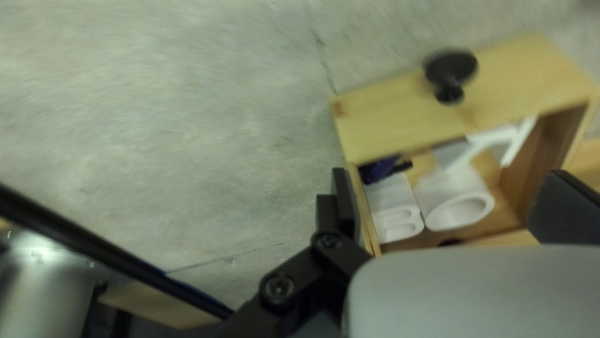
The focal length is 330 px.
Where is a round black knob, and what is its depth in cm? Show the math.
Location: (451, 67)
Edges: (446, 52), (460, 100)
Apparent span = sqrt((460 - 446)^2 + (100 - 52)^2) = 50 px
True span: about 3.2 cm
Depth = focal length * true span / apparent span = 330 * 3.2 / 50 = 21.1 cm
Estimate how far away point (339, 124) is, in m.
0.23
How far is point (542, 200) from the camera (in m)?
0.14
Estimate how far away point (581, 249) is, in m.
0.08
